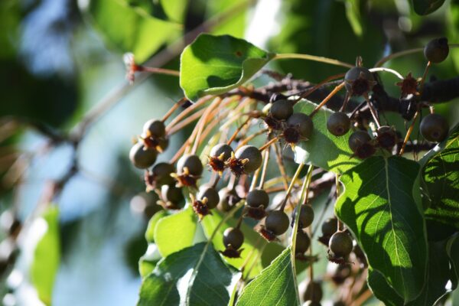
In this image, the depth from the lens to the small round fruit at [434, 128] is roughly 14.7 inches.
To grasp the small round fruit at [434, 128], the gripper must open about 0.4 inches.
